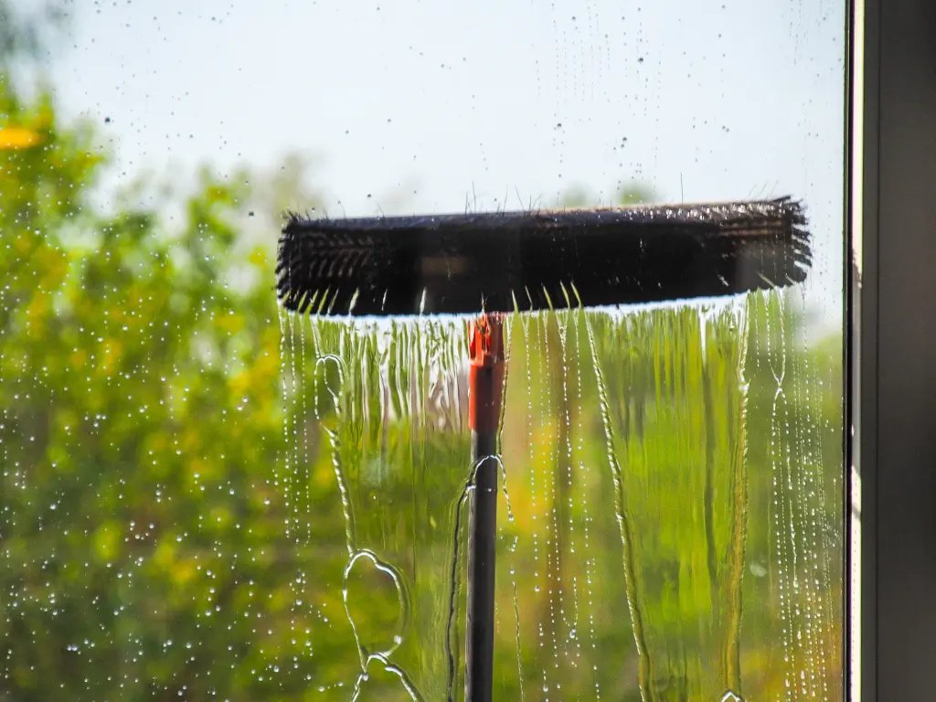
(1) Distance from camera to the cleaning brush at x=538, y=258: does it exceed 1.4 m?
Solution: no
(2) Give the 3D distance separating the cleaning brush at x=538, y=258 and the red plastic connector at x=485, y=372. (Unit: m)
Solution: 0.099
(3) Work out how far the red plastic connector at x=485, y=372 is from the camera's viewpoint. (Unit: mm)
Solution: 891
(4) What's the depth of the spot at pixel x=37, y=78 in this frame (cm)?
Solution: 83.7
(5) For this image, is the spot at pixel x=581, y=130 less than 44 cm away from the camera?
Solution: no
